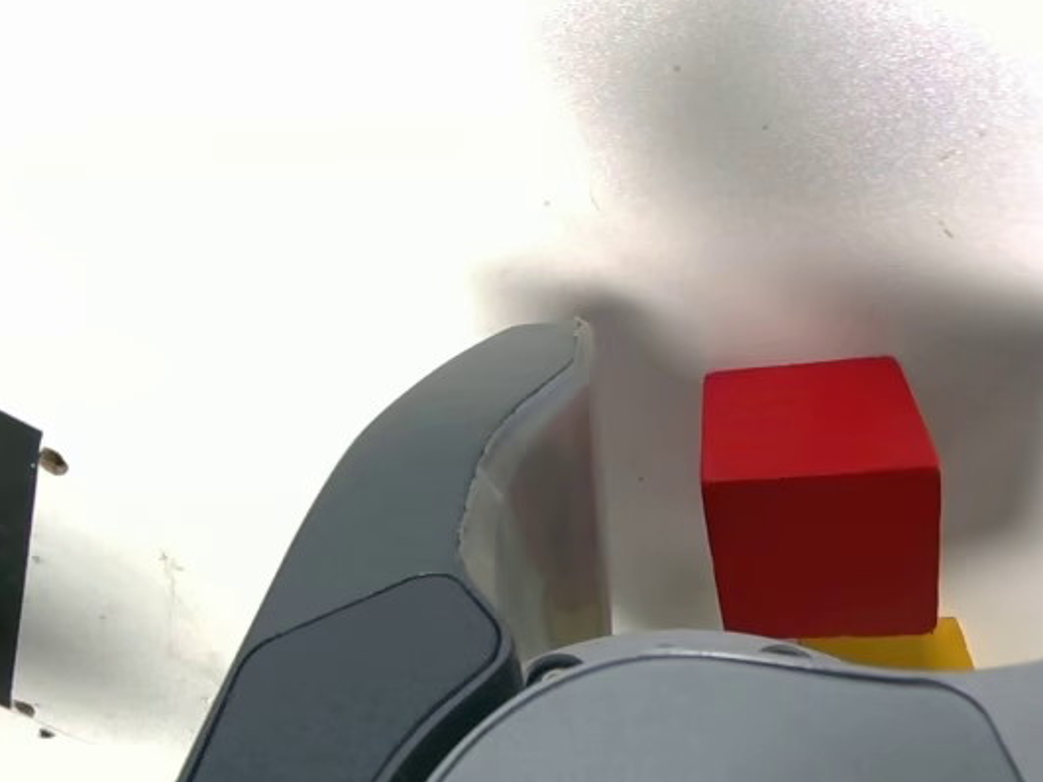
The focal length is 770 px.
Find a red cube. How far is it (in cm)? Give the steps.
Location: (820, 492)
Endpoints: (704, 501), (939, 495)
Size in pixels = √((939 - 704)² + (501 - 495)²) = 235 px
Real size ≈ 3.7 cm
Depth = focal length × real size / size in pixels = 770 × 3.7 / 235 = 12.1 cm
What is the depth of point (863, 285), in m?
0.15
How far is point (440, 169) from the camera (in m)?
0.15
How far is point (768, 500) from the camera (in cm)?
12.5
